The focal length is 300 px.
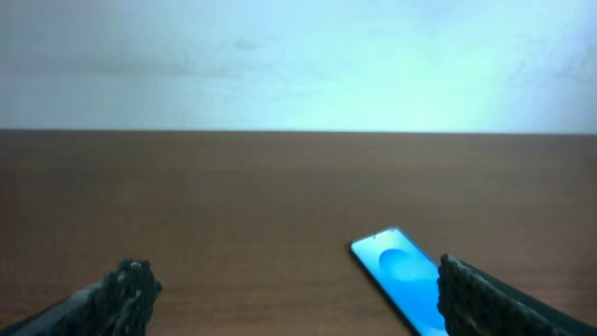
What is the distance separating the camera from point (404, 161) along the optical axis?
20.85 inches

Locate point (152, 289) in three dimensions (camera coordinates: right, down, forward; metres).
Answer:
(-0.046, 0.038, 0.095)

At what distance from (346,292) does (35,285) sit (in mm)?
310

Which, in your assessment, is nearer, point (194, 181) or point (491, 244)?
point (491, 244)

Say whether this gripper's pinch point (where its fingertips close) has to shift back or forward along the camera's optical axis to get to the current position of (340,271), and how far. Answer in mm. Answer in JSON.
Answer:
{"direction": "forward", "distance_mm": 234}

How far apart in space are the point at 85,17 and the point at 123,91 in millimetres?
131

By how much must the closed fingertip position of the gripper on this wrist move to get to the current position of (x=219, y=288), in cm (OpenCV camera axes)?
(-7.9, 8.7, 20.9)

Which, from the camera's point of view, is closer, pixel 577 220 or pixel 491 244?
pixel 491 244

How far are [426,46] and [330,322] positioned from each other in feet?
1.702

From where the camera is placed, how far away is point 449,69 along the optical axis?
59.6cm

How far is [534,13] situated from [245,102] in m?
0.562

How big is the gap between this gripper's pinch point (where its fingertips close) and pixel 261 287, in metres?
0.232

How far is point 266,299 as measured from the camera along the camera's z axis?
29.7 cm

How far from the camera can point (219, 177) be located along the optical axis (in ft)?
1.524

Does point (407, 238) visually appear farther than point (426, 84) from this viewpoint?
No

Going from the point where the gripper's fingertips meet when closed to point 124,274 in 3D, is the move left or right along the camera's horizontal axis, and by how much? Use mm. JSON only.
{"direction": "left", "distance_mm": 46}

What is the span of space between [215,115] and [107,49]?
0.718 feet

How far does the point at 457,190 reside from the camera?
1.521 ft

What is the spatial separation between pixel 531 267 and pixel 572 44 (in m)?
0.502

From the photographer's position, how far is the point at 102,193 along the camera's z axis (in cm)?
42.0

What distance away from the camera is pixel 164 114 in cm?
61.2

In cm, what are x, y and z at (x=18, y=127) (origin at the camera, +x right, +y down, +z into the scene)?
(-53.8, -7.9, 57.4)

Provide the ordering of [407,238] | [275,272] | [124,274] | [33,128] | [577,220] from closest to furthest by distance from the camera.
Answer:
1. [124,274]
2. [275,272]
3. [407,238]
4. [577,220]
5. [33,128]

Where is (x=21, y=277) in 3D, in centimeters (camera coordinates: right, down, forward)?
(-28.1, 11.0, 30.4)

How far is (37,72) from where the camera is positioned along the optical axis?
555mm

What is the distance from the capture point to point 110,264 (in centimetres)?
32.2

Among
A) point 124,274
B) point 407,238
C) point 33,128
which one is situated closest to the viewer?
point 124,274
